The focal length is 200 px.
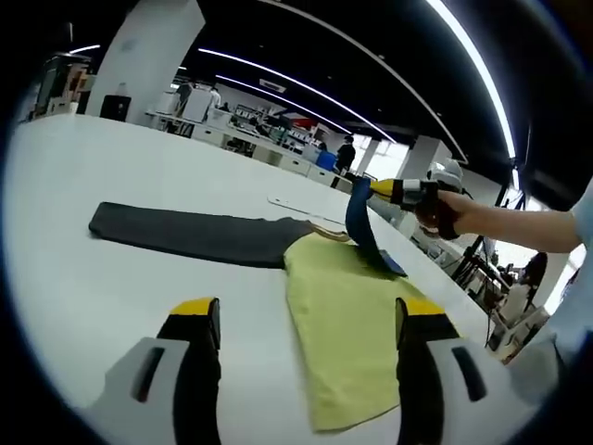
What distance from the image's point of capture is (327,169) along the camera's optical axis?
2.76 meters

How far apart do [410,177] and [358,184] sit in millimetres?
4475

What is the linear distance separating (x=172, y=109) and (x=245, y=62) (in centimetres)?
309.1

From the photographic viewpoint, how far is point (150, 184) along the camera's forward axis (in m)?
0.31

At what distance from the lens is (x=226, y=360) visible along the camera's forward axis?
127 mm

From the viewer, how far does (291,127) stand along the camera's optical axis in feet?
18.41

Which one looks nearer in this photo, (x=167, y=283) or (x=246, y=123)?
(x=167, y=283)

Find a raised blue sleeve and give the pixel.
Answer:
[359, 222]

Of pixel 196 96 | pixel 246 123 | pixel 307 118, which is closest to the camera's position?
pixel 196 96

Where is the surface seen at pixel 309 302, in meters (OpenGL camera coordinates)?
(0.005, -0.112, -0.241)

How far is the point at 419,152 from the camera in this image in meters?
3.96

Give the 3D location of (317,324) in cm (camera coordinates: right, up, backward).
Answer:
(1.4, -12.8, -21.2)

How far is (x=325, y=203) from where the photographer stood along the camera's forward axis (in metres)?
0.80

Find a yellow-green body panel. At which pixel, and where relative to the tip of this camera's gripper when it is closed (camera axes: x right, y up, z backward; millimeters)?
(347, 324), offset (59, -93, -106)

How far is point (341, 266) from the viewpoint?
365 millimetres

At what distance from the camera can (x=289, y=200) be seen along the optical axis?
0.62 metres

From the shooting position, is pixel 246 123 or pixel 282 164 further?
pixel 246 123

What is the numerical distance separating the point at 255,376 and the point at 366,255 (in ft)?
1.27

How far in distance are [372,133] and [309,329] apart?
654.7 centimetres

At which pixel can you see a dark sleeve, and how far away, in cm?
(185, 234), 25.3 cm
